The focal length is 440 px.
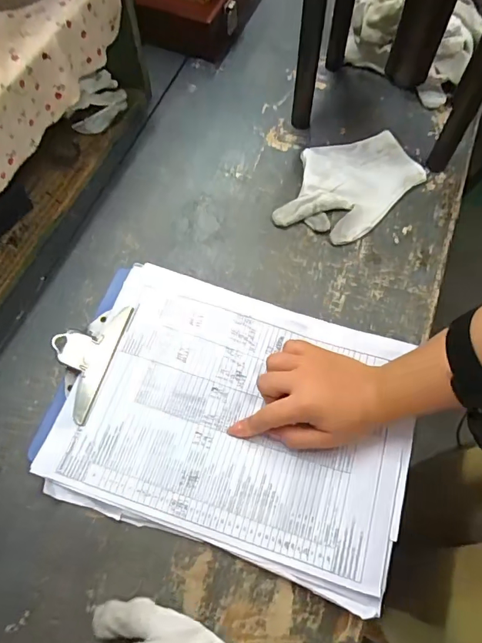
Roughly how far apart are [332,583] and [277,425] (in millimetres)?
129

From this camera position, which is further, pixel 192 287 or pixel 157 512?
pixel 192 287

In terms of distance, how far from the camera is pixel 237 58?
2.062 feet

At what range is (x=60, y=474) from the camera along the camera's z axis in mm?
381

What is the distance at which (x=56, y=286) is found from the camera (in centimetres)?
46.7

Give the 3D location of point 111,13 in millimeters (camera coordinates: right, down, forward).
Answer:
(-132, -314, 452)

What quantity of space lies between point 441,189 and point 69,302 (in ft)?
1.463

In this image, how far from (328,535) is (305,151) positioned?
1.367ft

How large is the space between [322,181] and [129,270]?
0.817 feet

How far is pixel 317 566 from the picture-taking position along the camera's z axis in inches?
14.01

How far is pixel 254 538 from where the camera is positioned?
0.367 m

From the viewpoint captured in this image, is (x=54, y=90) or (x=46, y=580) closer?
(x=46, y=580)

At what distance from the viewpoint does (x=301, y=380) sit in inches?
14.73

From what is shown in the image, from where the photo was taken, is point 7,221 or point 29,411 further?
point 7,221

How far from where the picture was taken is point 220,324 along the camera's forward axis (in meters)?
0.438

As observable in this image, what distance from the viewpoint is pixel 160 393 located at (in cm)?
41.6

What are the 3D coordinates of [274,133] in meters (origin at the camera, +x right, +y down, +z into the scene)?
(0.044, -0.242, 0.571)

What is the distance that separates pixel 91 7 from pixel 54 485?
44.3 centimetres

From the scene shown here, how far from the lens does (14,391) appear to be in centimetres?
42.0

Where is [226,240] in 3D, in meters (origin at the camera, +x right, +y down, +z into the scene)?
(-0.016, -0.091, 0.498)

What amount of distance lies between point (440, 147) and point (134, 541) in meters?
0.520

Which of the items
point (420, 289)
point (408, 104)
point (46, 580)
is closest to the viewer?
point (46, 580)

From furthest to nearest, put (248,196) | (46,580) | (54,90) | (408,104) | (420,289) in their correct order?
(408,104)
(248,196)
(420,289)
(54,90)
(46,580)
